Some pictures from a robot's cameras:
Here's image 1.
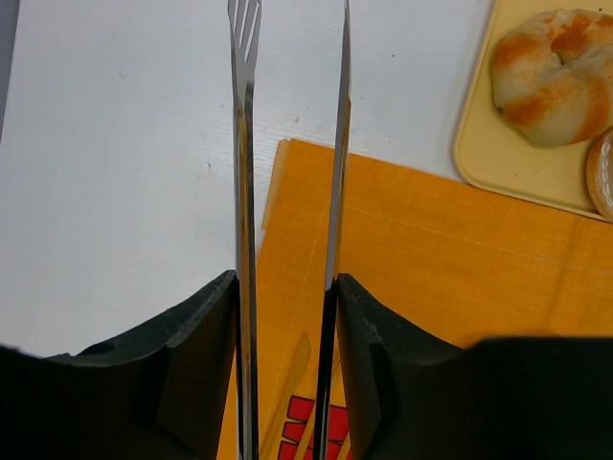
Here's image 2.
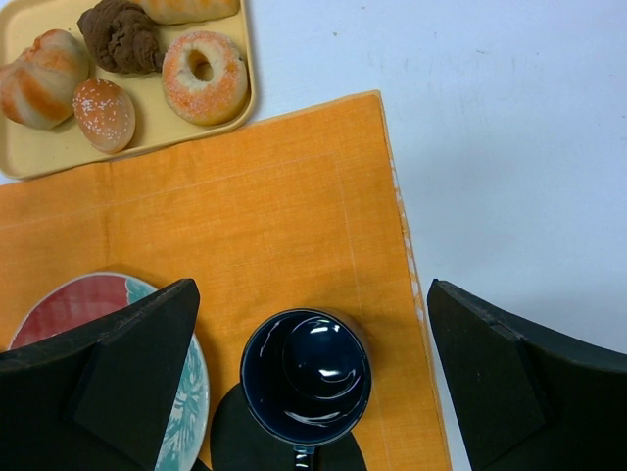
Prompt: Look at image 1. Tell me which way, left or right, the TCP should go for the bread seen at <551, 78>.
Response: That's right.

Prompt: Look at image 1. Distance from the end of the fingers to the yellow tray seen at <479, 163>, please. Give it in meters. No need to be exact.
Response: About 0.26 meters.

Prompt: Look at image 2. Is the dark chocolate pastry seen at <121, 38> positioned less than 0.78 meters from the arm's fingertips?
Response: Yes.

